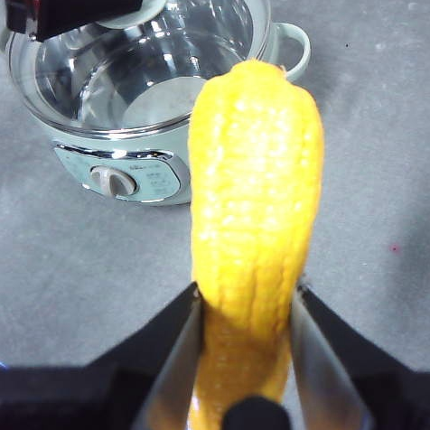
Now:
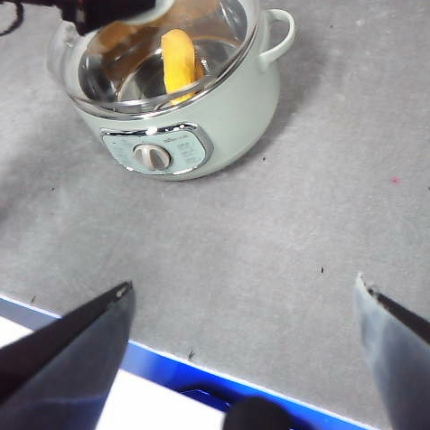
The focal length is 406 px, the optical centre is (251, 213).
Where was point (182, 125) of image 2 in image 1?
[154, 152]
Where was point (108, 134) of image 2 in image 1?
[62, 147]
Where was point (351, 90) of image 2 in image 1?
[360, 128]
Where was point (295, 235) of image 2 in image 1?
hidden
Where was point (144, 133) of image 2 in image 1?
[106, 155]
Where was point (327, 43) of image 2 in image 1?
[340, 65]
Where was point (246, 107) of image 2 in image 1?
hidden
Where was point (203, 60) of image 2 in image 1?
[194, 59]
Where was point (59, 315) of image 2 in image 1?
out of view
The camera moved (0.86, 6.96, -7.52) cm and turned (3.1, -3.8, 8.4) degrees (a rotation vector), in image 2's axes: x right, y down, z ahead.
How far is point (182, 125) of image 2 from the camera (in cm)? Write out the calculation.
In image 1: (154, 152)
Lens distortion: small
With the camera's turn undone = (154, 152) rotated by (-3.1, 3.8, -8.4) degrees = (176, 187)
Parallax in y = 187 - 125 = 62 px
Pixels from centre = 187 - 213 = -26 px
Depth = (focal length * move down - pixels from centre * move ahead) / parallax = (406 * 6.96 - (-26) * (-7.52)) / 62 = (2825.76 - 195.52) / 62 = 2630.24 / 62 = 42.4 cm
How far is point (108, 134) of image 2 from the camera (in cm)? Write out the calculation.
In image 1: (62, 147)
Lens distortion: small
With the camera's turn undone = (62, 147) rotated by (-3.1, 3.8, -8.4) degrees = (89, 196)
Parallax in y = 196 - 134 = 62 px
Pixels from centre = 196 - 213 = -17 px
Depth = (focal length * move down - pixels from centre * move ahead) / parallax = (406 * 6.96 - (-17) * (-7.52)) / 62 = (2825.76 - 127.84) / 62 = 2697.92 / 62 = 43.5 cm
